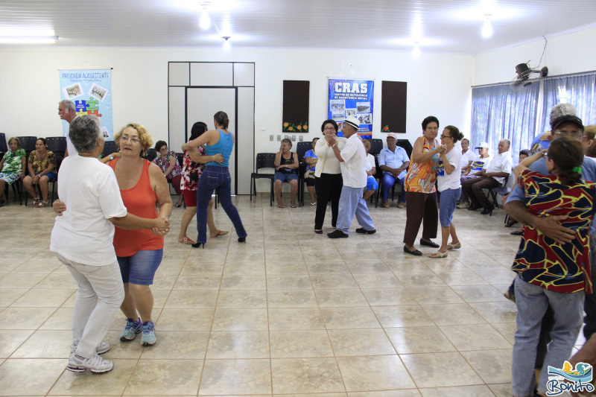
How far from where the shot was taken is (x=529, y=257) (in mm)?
2203

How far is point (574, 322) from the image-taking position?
86.0 inches

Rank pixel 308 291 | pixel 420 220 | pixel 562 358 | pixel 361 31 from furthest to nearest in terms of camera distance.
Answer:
pixel 361 31 > pixel 420 220 > pixel 308 291 > pixel 562 358

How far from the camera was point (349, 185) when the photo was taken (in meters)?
5.80

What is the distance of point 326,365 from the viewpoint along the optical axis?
2.78 metres

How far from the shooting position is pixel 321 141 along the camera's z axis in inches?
233

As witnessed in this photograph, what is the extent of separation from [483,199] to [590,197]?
20.0 ft

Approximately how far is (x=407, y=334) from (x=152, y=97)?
7632 mm

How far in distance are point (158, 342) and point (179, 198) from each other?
5509mm

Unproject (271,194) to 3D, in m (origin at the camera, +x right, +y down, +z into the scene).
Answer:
(-0.48, -0.08, 8.33)

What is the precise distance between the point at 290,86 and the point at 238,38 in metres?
1.55

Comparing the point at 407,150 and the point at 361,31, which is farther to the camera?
the point at 407,150

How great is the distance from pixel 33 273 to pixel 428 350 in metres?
3.65

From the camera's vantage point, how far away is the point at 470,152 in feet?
28.4

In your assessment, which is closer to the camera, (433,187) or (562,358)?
(562,358)

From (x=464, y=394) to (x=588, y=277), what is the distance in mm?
888

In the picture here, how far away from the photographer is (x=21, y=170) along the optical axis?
8.26 meters

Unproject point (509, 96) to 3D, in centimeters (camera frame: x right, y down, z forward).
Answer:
(380, -184, 828)

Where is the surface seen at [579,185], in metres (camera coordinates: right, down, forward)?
(1.29, -0.06, 2.10)

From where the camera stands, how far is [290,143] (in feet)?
28.6

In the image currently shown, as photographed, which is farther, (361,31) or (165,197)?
(361,31)

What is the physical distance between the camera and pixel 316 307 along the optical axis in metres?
3.67

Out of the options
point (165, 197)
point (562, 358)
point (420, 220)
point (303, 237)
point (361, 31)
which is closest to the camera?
point (562, 358)
